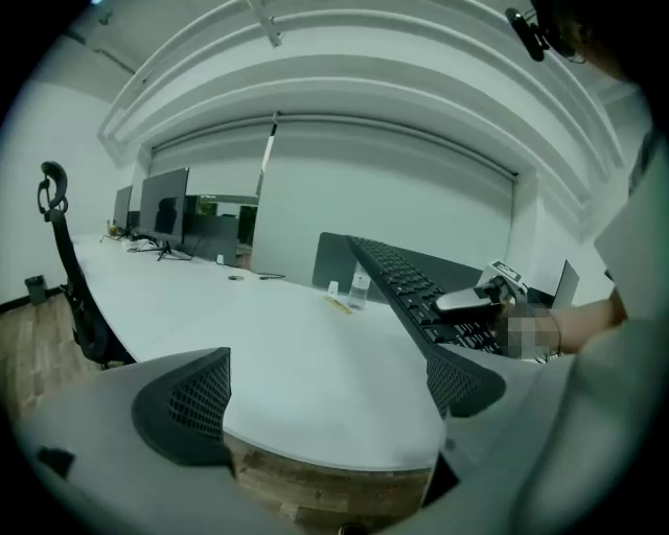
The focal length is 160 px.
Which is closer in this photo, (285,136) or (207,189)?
(285,136)

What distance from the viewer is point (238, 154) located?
35.56 inches

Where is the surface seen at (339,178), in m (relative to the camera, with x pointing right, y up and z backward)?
(0.029, 0.534, -0.857)

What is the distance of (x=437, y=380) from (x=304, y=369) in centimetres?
24.3

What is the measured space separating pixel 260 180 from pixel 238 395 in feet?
3.71

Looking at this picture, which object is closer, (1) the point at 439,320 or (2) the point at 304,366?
(1) the point at 439,320

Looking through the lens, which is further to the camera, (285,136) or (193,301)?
(285,136)

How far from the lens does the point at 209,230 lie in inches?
27.35

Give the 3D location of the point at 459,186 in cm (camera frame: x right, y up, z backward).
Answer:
(77.6, 51.0, -76.3)

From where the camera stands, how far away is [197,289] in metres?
0.43

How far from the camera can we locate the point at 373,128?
0.78 m

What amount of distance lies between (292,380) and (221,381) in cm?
19.2

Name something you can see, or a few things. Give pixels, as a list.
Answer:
- keyboard (408, 287)
- office chair (67, 262)

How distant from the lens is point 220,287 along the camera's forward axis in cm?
49.2

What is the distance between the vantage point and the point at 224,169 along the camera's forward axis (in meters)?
0.94

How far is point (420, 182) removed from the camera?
79.7 cm

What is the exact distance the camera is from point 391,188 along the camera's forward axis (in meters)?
0.83

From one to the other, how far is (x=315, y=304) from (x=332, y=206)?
60.3cm
